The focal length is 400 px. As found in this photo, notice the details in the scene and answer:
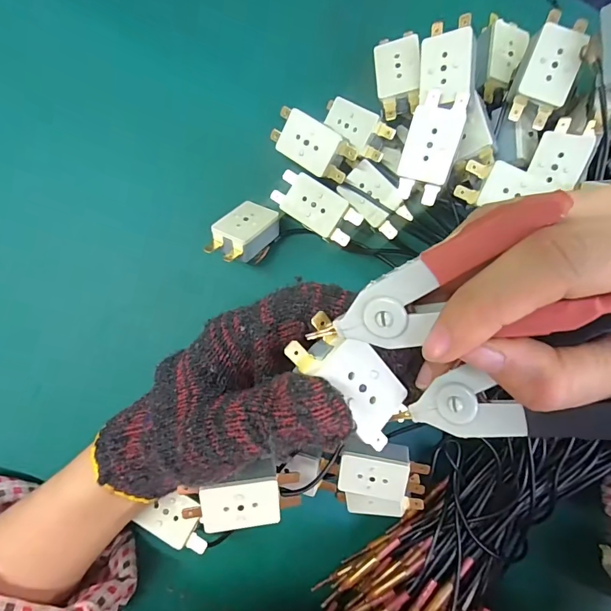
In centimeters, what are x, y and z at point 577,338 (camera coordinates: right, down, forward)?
(8.3, 1.0, 12.3)

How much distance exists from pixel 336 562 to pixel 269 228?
22.7cm

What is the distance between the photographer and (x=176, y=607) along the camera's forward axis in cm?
26.2

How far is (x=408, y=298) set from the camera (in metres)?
0.129

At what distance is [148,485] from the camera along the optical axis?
189 millimetres

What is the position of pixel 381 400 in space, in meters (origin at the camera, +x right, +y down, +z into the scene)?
(0.030, 0.037, 0.158)

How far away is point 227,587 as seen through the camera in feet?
0.869

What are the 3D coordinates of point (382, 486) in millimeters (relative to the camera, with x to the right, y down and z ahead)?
(43, 103, 229)

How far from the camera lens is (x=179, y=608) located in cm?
26.3

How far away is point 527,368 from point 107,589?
247 mm

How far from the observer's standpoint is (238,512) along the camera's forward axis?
7.91 inches

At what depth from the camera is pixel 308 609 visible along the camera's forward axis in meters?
0.262

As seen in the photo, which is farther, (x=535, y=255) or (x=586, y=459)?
(x=586, y=459)

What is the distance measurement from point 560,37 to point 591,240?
19.1 centimetres

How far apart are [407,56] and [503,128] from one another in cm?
7.4

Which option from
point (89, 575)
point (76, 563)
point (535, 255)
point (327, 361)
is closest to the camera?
point (535, 255)

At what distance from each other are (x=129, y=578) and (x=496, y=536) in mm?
218

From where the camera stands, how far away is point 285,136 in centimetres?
25.4

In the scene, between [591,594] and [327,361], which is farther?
[591,594]

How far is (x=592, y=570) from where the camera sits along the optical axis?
28.6 centimetres

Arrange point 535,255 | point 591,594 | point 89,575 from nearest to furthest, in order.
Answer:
1. point 535,255
2. point 89,575
3. point 591,594

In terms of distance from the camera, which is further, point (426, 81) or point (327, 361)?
point (426, 81)

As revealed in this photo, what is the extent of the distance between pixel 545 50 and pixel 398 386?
0.679ft
